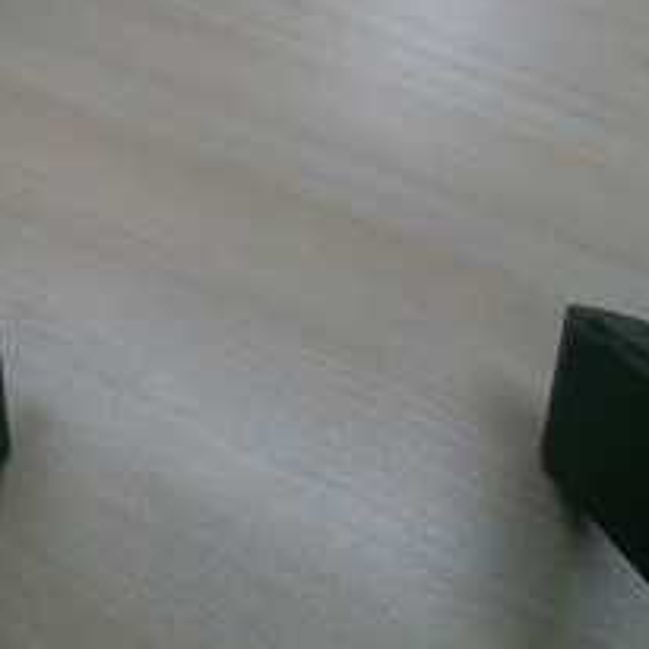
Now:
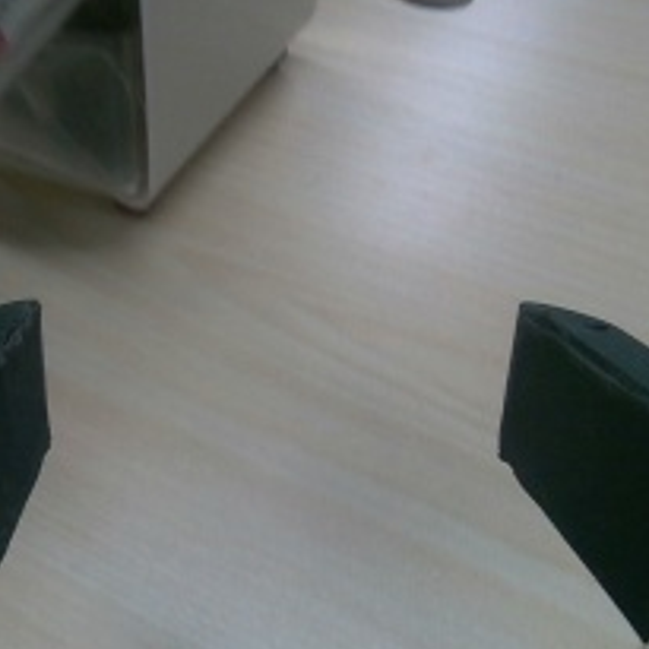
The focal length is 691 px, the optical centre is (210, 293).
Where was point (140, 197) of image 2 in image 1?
out of view
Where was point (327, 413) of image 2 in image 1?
[248, 62]
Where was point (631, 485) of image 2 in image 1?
on the gripper
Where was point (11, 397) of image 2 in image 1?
on the gripper
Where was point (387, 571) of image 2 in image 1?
[320, 258]
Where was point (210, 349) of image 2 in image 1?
out of view
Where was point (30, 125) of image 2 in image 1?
out of view
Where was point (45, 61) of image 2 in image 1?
out of view
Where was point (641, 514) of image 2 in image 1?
on the gripper
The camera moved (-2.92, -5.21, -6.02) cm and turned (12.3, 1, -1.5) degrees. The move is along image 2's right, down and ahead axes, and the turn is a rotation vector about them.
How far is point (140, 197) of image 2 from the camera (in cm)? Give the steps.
In image 1: out of view, so can't triangulate
Depth ≈ 23.7 cm
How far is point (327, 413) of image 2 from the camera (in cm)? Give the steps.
In image 1: (248, 62)
Lens distortion: small
Without the rotation = (248, 62) rotated by (-12.3, -1, 1.5) degrees = (238, 219)
Shift in y = 219 - 413 = -194 px
Pixels from centre = 219 - 293 = -74 px
Depth = (focal length * move down - pixels from centre * move ahead) / shift = (691 * (-5.21) - (-74) * (-6.02)) / (-194) = (-3600.11 - 445.48) / (-194) = -4045.59 / (-194) = 20.9 cm
